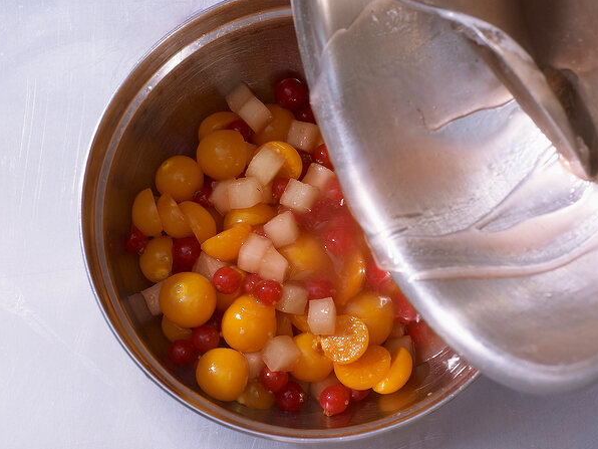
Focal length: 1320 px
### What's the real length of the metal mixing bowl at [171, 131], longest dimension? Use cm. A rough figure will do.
15cm

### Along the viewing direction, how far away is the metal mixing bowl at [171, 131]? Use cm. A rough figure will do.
50cm

